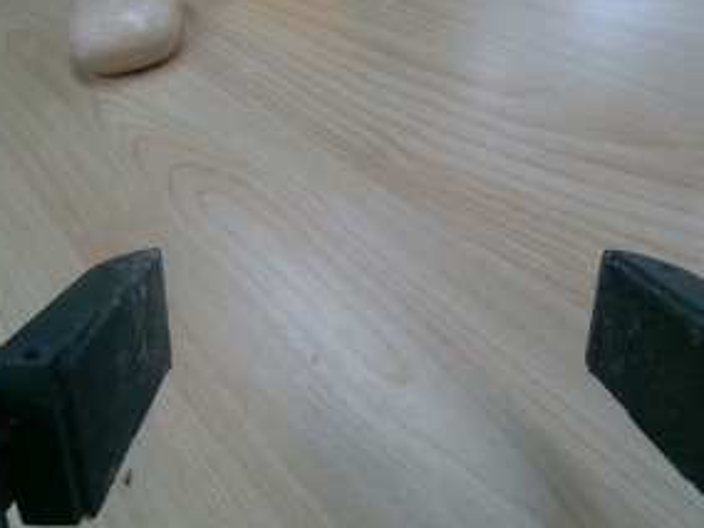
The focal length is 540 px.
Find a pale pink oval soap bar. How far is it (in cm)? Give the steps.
Position in the image: (122, 30)
Opposite edges: (70, 23), (179, 23)
Apparent span = 179 - 70 = 109 px
True span ≈ 5.2 cm
Distance from the camera = focal length * true span / apparent span = 540 * 5.2 / 109 = 25.8 cm
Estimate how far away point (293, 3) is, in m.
0.302
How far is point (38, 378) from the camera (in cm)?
6.1
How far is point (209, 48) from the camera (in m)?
0.276
